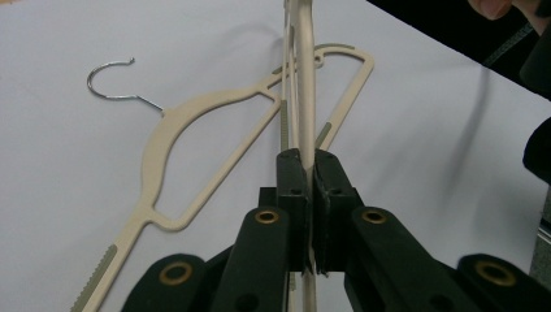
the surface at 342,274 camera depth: 18 cm
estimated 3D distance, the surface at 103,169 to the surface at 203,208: 8 cm
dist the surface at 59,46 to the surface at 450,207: 37 cm
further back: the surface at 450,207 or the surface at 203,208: the surface at 450,207
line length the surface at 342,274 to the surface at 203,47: 25 cm
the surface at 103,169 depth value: 19 cm
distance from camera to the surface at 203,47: 29 cm
